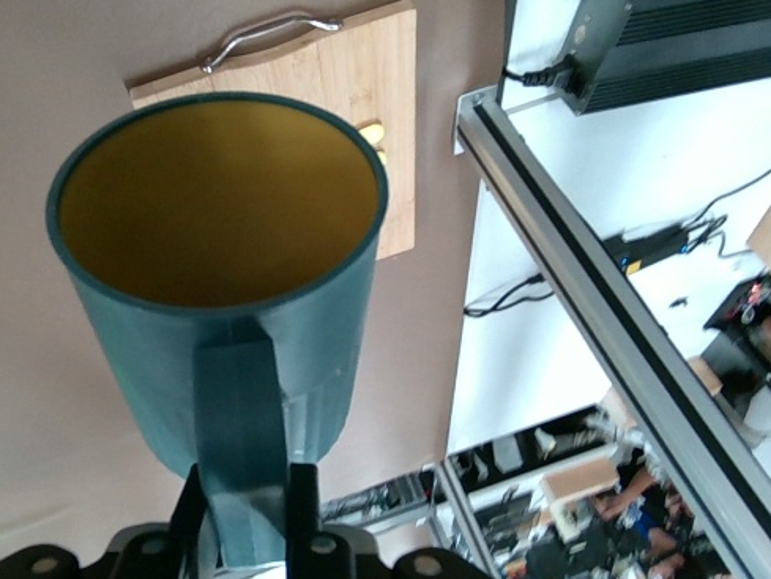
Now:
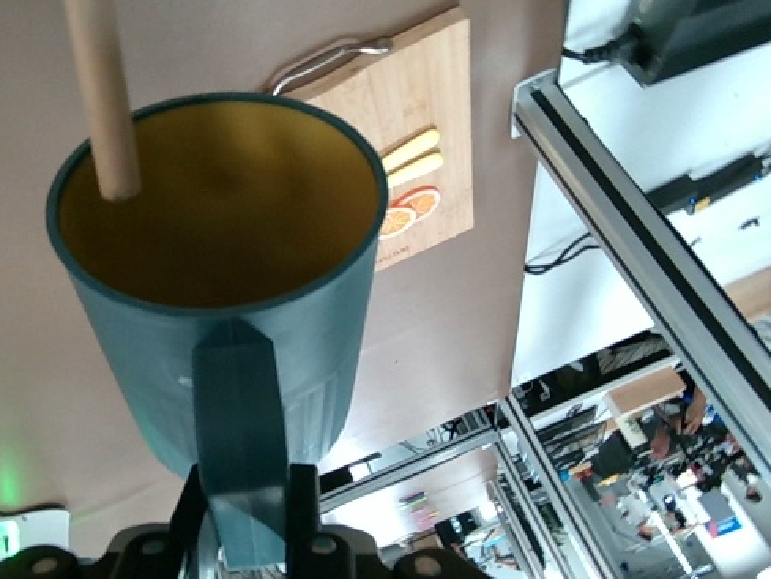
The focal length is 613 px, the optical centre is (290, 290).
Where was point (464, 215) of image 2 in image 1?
[405, 231]
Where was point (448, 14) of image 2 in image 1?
[397, 4]
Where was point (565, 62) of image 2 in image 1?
[507, 83]
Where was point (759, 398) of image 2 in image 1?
[666, 390]
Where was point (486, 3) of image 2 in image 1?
[434, 1]
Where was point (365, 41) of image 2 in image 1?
[318, 17]
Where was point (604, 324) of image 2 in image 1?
[544, 392]
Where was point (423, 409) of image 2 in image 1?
[357, 463]
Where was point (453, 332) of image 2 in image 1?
[391, 372]
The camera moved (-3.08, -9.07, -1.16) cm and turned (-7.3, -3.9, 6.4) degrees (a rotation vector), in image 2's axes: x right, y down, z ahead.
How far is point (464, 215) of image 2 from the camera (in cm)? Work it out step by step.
In image 1: (405, 231)
Lens distortion: small
Without the rotation = (405, 231) rotated by (7.3, 3.9, -6.4) degrees = (440, 134)
Shift in y = 134 - 215 = -81 px
Pixels from centre = 134 - 290 = -156 px
Depth = (focal length * move down - pixels from centre * move ahead) / shift = (613 * (-9.07) - (-156) * (-1.16)) / (-81) = (-5559.91 - 180.96) / (-81) = -5740.87 / (-81) = 70.9 cm
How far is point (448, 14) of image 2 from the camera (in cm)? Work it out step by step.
In image 1: (397, 4)
Lens distortion: small
Without the rotation = (397, 4) rotated by (7.3, 3.9, -6.4) degrees = (410, -116)
Shift in y = -116 - 14 = -130 px
Pixels from centre = -116 - 290 = -406 px
Depth = (focal length * move down - pixels from centre * move ahead) / shift = (613 * (-9.07) - (-406) * (-1.16)) / (-130) = (-5559.91 - 470.96) / (-130) = -6030.87 / (-130) = 46.4 cm
